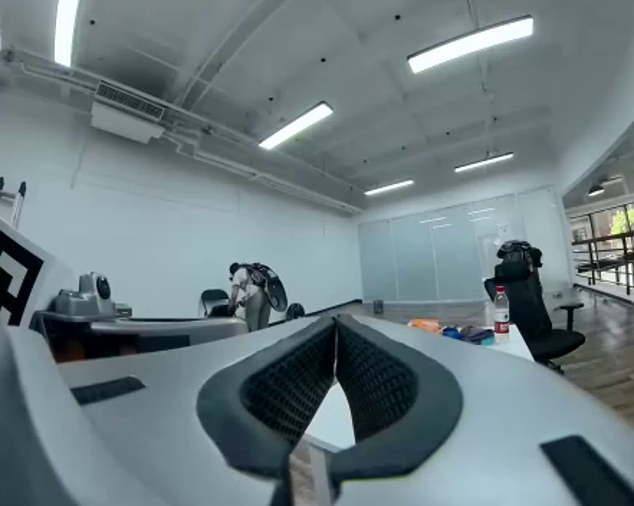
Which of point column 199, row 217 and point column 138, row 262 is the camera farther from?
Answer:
point column 199, row 217
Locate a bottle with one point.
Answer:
column 502, row 312
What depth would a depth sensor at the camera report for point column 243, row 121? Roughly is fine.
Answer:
3.5 m
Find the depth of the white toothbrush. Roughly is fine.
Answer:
not in frame
